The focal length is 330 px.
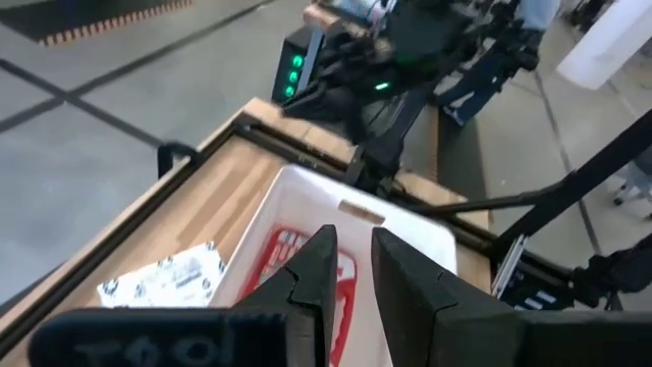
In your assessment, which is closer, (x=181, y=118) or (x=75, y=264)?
(x=75, y=264)

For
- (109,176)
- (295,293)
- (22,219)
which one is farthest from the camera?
(109,176)

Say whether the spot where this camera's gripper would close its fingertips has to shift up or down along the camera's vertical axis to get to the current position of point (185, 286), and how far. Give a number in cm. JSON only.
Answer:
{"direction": "down", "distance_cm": 14.1}

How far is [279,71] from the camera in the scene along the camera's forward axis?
7.434 ft

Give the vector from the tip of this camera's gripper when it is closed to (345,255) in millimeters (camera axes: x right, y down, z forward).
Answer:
(21, 105, 484)

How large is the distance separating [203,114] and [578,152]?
12.093 feet

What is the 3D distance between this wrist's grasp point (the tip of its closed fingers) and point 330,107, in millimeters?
310

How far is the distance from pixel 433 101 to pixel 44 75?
3.01 meters

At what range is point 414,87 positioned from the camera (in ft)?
1.39

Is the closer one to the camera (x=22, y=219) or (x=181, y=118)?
(x=22, y=219)

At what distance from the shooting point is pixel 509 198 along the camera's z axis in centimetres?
70.3

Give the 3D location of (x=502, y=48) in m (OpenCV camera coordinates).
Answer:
(0.787, -0.622, 1.476)

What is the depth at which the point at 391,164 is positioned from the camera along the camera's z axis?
0.75m

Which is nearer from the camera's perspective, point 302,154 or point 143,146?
point 302,154

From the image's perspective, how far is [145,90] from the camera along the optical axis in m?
2.17

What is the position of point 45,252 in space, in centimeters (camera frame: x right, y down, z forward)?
(-113.4, 26.5, 130.7)

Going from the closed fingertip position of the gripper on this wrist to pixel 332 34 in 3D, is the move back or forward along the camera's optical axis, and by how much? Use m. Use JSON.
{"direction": "forward", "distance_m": 0.279}

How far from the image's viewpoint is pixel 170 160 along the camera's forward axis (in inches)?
28.67

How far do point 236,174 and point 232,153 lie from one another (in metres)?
0.07

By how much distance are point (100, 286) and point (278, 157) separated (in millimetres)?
468

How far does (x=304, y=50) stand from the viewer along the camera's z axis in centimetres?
204.7

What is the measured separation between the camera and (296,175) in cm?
54.0

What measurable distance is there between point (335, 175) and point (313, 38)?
111.7 centimetres

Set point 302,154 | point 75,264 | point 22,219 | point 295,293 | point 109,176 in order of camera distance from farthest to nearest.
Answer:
point 109,176 > point 22,219 > point 302,154 > point 75,264 > point 295,293

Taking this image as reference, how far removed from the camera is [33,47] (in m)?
2.14

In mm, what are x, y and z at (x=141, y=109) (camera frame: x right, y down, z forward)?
(-1165, -476, 2038)

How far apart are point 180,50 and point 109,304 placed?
2.63m
